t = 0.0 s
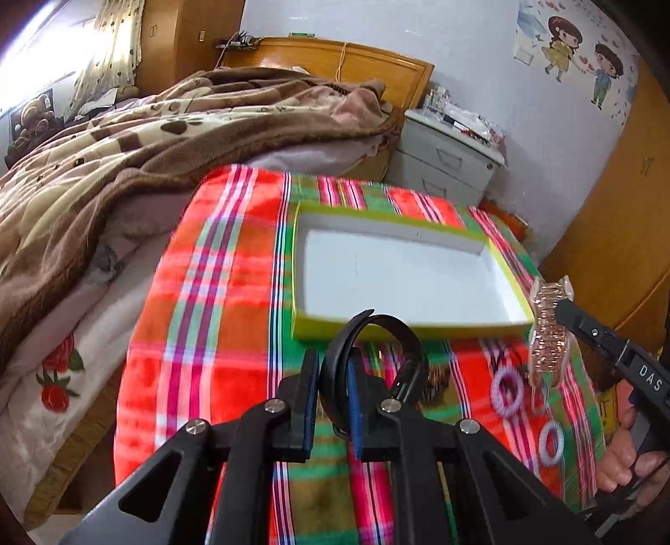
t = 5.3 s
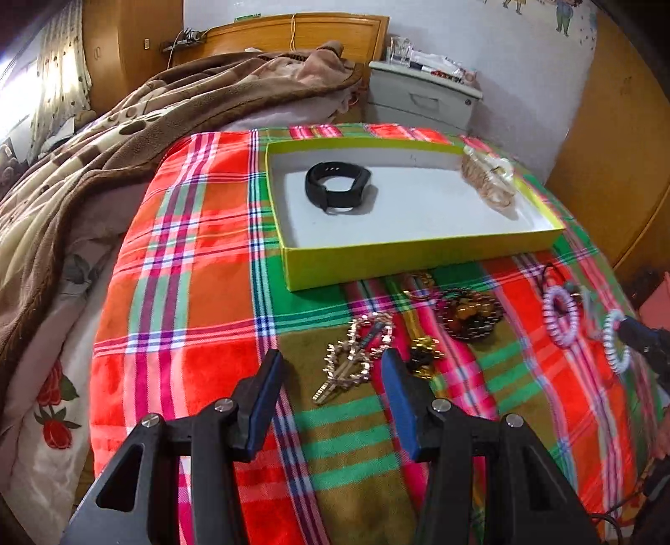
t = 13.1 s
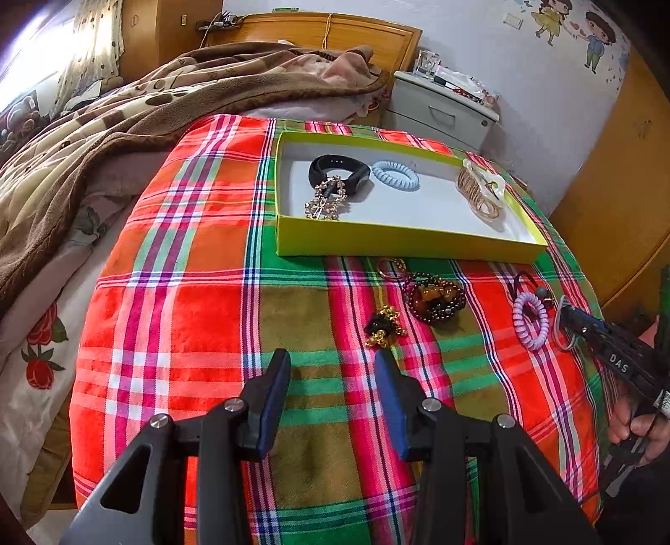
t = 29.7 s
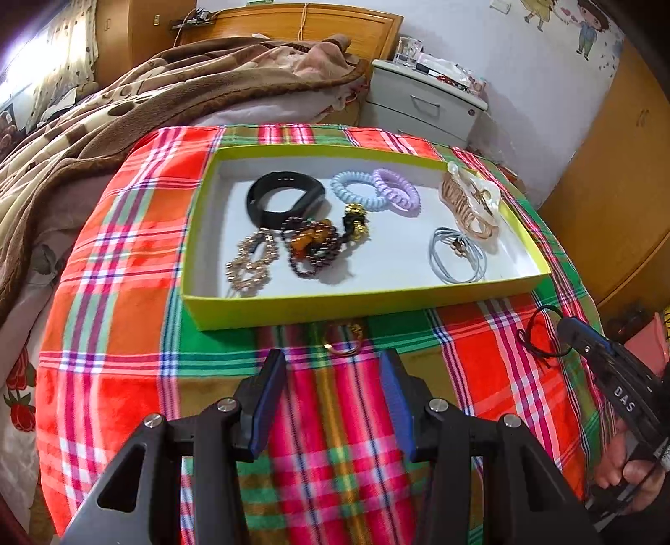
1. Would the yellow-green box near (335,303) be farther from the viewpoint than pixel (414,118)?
No.
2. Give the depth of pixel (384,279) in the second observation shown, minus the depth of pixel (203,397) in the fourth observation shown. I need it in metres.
0.058
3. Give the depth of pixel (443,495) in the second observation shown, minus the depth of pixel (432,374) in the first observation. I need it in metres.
-0.141
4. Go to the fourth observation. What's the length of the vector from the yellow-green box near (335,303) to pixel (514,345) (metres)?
0.147
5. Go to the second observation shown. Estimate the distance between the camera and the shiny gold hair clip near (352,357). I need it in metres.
0.126
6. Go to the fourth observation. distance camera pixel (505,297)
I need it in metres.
0.186
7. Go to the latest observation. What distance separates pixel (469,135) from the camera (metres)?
0.702
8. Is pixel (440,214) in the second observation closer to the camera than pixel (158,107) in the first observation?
Yes.
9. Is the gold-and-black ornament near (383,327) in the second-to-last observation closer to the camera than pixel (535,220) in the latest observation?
Yes.
